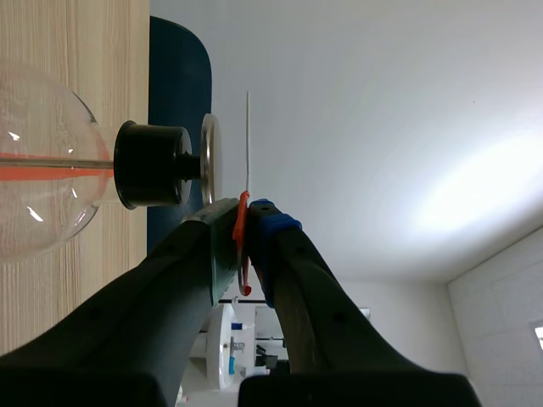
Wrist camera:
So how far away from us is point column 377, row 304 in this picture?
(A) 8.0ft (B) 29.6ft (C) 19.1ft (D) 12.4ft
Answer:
(A)
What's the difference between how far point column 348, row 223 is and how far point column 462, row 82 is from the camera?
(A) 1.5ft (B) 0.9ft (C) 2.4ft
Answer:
(C)
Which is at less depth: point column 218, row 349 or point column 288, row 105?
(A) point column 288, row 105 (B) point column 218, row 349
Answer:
(A)
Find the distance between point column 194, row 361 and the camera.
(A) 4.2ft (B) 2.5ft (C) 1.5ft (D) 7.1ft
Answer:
(D)
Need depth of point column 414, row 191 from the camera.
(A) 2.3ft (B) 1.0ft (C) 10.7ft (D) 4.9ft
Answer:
(D)
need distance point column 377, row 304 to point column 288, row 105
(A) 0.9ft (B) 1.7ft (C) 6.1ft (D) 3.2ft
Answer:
(C)
